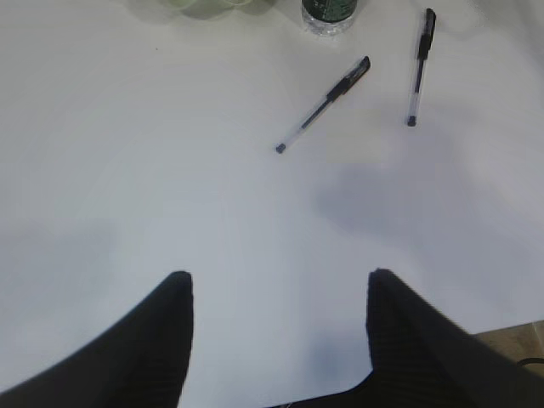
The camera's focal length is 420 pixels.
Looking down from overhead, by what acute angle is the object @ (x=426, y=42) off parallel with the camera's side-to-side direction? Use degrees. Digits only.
76

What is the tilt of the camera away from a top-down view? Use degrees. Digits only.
15

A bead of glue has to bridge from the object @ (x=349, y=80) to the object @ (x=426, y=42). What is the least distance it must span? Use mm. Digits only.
52

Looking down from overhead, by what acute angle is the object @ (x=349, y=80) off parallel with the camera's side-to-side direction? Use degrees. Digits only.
46

